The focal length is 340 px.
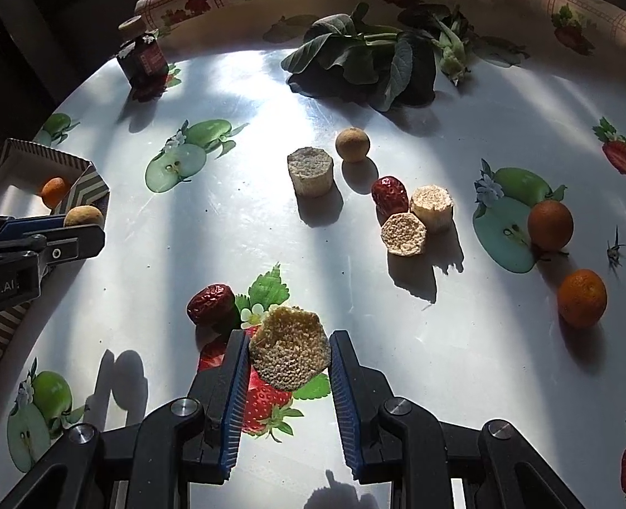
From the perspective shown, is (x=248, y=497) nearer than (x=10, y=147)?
Yes

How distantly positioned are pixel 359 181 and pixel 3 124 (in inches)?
80.55

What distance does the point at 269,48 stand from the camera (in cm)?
36.2

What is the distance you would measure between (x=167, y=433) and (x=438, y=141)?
255 mm

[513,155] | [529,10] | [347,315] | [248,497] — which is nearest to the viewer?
[248,497]

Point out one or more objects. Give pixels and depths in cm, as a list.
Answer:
- box [88,185]: 24.2 cm
- held longan [82,215]: 16.3 cm

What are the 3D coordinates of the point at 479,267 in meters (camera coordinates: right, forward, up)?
(0.099, 0.188, -0.008)

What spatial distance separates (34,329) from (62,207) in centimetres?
10.3

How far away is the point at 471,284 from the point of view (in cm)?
18.3

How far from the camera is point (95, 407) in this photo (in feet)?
0.555

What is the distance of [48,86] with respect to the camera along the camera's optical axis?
1255 mm

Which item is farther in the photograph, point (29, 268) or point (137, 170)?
point (137, 170)

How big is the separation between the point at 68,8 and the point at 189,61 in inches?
65.00

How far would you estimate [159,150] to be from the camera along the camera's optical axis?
285 millimetres

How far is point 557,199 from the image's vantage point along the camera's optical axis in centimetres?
20.4

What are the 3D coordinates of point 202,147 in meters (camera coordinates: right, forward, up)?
(-0.094, 0.276, 0.093)

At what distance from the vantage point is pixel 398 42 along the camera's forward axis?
0.265 m

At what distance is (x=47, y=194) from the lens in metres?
0.245
